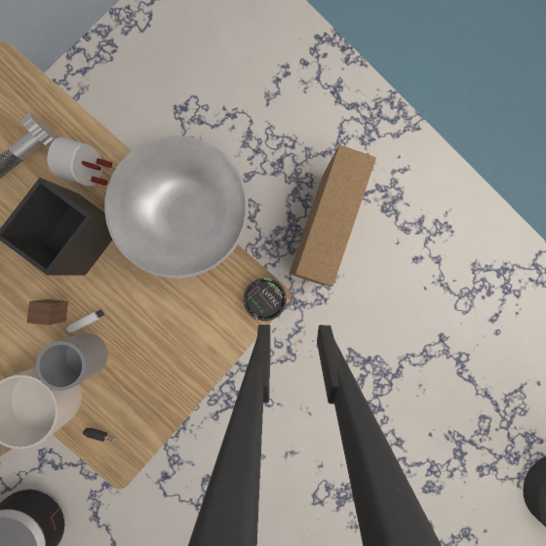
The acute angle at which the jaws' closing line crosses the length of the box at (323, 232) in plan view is 71 deg.
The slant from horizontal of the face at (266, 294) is 0 deg.
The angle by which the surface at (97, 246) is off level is 90 deg.
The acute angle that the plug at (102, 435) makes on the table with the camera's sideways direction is 17 deg.
